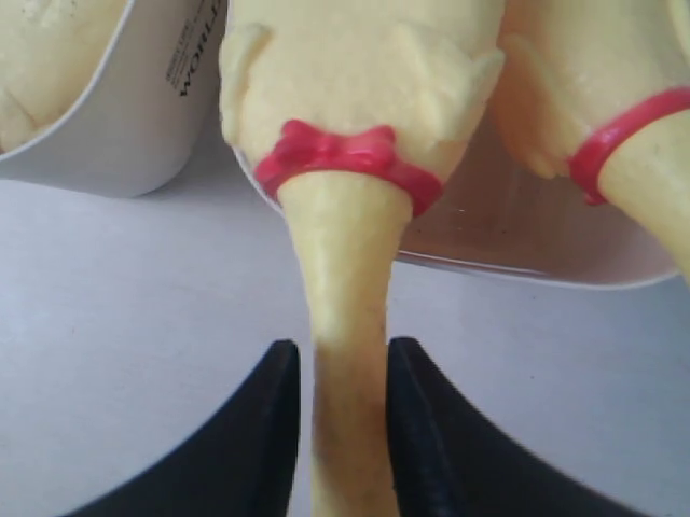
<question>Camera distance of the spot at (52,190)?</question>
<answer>~0.320 m</answer>
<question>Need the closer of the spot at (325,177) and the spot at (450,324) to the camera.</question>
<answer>the spot at (325,177)</answer>
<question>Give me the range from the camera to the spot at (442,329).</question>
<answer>~0.312 m</answer>
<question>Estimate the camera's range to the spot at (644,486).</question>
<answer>~0.304 m</answer>
